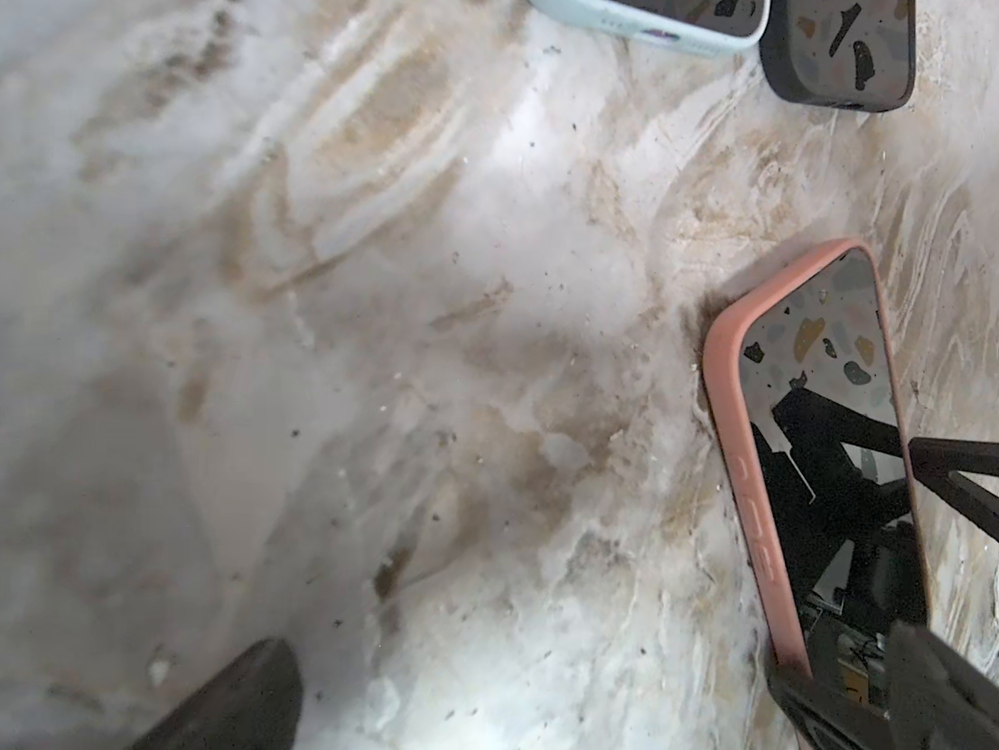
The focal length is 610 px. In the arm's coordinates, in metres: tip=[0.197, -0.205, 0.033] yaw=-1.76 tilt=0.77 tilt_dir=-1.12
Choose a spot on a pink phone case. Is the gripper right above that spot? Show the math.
Pink phone case: at (722, 349)
Spot straight below the gripper: (480, 601)
Gap right in the picture ≈ 0.062 m
Gap up in the picture ≈ 0.043 m
Picture right, in the arm's axes = (cos(yaw), sin(yaw)) = (cos(-1.76), sin(-1.76)) = (-0.188, -0.982)
Picture up, in the arm's axes = (-sin(yaw), cos(yaw)) = (0.982, -0.188)
Move = gap right × picture right + gap up × picture up = 0.062 × (-0.188, -0.982) + 0.043 × (0.982, -0.188) = (0.031, -0.069) m
Target = tip + move = (0.197, -0.205) + (0.031, -0.069) = (0.228, -0.274) m
Length of the move = √(0.031² + (-0.069)²) = 0.076 m
Lined up (within 0.02 m)? 0.076 ≥ 0.02, so no
